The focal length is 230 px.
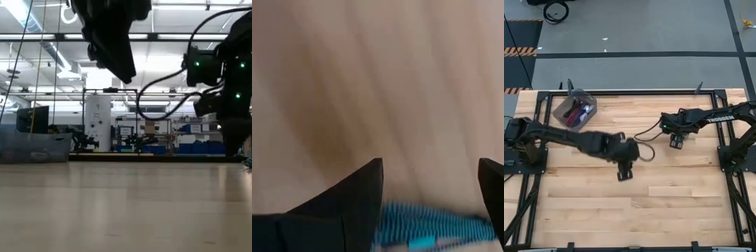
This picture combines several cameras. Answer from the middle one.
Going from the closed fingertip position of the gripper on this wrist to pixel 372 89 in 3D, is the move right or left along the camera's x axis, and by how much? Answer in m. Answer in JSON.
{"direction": "left", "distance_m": 0.029}

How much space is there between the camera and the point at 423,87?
12.8 centimetres

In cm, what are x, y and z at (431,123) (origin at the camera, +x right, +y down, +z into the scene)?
(3.2, -0.1, 13.3)

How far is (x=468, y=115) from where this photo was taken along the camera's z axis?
137mm

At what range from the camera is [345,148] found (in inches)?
4.98

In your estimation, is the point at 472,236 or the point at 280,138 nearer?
the point at 280,138

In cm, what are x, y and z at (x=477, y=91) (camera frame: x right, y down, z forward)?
(6.2, -2.2, 13.5)

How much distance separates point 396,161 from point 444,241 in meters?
0.07

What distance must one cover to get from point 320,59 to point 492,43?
0.10 meters

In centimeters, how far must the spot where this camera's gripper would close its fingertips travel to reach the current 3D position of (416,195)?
4.2

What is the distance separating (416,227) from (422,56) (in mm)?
102

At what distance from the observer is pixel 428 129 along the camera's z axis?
0.438 feet

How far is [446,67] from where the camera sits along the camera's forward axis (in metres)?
0.13

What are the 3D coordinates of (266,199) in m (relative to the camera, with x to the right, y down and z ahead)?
(-0.056, 0.037, 0.124)

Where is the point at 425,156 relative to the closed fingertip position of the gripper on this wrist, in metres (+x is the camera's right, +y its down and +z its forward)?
(0.003, -0.001, 0.030)

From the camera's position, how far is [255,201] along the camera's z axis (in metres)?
0.12

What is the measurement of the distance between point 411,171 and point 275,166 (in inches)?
2.87

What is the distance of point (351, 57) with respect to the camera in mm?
118

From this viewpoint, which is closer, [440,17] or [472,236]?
[440,17]

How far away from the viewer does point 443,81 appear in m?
0.13

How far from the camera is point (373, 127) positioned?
127mm

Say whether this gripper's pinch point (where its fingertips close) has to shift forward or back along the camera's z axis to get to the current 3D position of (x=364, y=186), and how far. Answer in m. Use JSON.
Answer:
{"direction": "back", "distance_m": 0.031}

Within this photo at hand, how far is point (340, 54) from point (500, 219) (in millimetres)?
103

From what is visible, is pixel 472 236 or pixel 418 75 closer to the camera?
pixel 418 75

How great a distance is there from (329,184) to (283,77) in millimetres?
59
